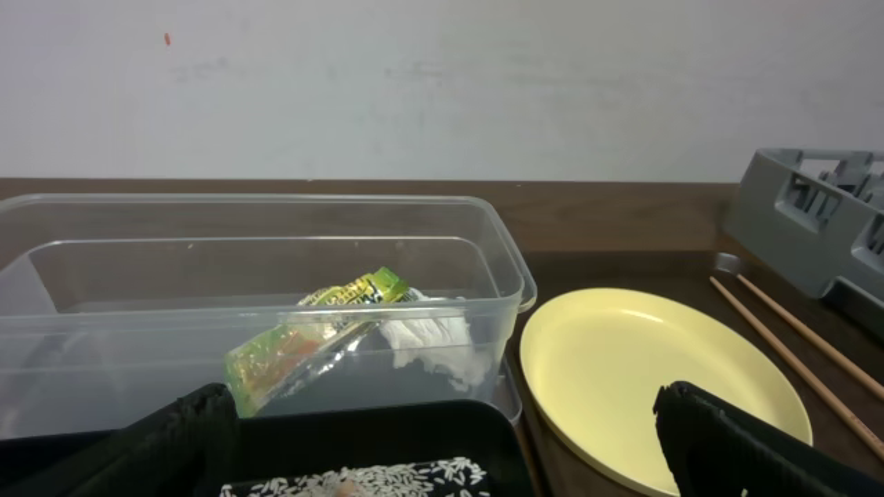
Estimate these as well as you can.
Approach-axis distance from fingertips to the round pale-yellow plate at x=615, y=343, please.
~0.215 metres

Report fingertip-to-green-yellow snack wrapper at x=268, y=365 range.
~0.172 metres

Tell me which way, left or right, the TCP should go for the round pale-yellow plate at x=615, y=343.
right

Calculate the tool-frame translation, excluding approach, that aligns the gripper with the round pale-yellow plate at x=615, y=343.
right by 0.134 metres, down by 0.150 metres

